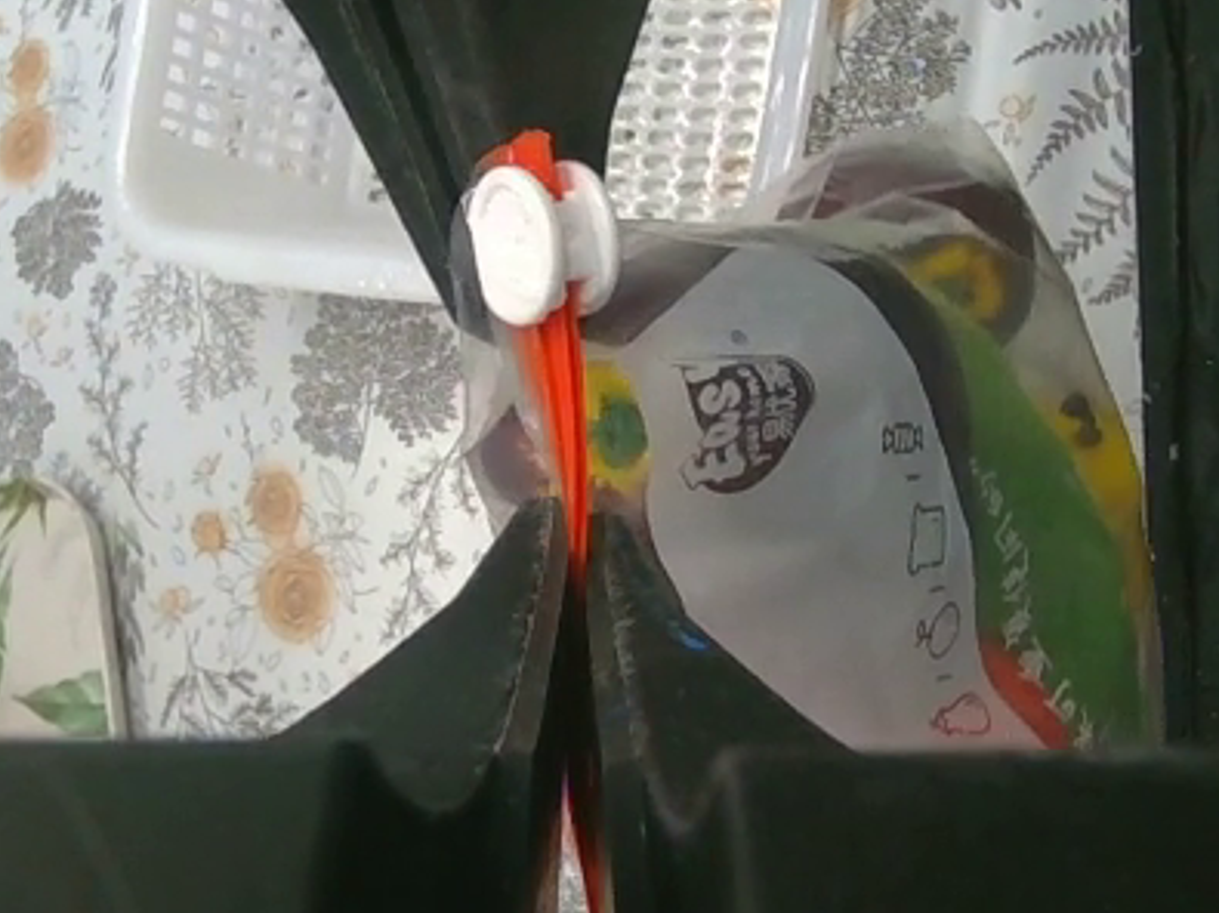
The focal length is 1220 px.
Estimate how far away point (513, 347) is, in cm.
13.6
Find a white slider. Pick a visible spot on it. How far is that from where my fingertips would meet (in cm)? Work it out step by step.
Where the fingertips would meet: pixel (575, 537), depth ≈ 14.9 cm
White slider: pixel (538, 242), depth ≈ 12.6 cm
Forward = object depth − fingertip depth = 12.6 − 14.9 = -2.3 cm
Right of the fingertips ≈ -0.4 cm
Down from the fingertips ≈ -3.3 cm
Total distance = √(forward² + right² + down²) = √((-2.3)² + (-0.4)² + (-3.3)²) = 4.0 cm
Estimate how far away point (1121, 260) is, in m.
0.396
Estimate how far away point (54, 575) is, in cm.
57.3
